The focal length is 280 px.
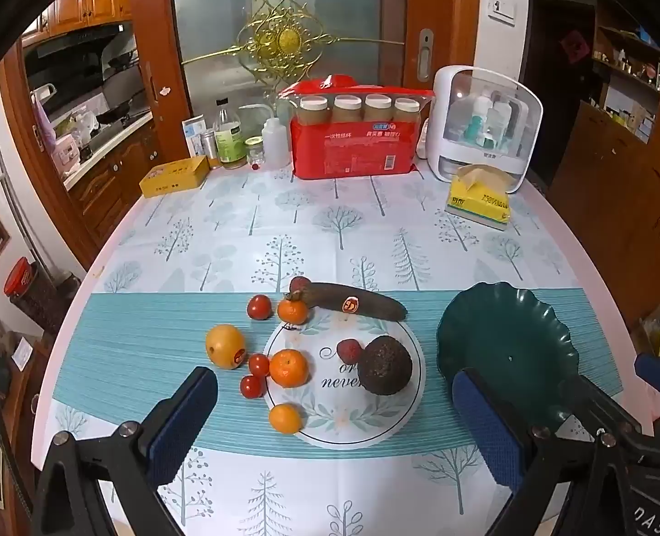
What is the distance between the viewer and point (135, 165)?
143.1 cm

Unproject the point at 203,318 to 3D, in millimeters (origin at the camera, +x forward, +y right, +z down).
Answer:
(375, -184, 71)

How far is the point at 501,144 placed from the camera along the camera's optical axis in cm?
52.4

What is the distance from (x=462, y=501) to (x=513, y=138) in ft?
2.325

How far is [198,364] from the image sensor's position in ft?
1.066

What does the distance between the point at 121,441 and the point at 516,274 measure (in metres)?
0.541

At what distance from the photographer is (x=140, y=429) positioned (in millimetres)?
61

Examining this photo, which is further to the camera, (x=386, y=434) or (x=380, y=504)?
(x=386, y=434)

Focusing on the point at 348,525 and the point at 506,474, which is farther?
the point at 348,525

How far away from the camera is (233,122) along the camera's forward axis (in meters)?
0.618

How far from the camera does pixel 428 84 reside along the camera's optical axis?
24.05 inches

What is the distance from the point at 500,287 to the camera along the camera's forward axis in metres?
0.370

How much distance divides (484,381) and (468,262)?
1.304ft

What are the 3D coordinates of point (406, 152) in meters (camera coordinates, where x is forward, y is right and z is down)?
(0.595, 0.176, -0.270)

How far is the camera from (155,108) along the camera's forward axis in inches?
24.32

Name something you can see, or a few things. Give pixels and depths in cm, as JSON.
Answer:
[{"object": "sticker", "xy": [240, 357], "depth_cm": 31.0}, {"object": "small orange", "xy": [286, 418], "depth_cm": 25.8}, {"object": "blackened banana", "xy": [356, 303], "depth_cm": 35.7}, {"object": "red lychee-like fruit", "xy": [348, 351], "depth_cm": 31.4}, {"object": "round printed mat", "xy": [393, 419], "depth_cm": 27.7}]

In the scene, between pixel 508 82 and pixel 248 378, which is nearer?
pixel 248 378

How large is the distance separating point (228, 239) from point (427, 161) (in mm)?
553
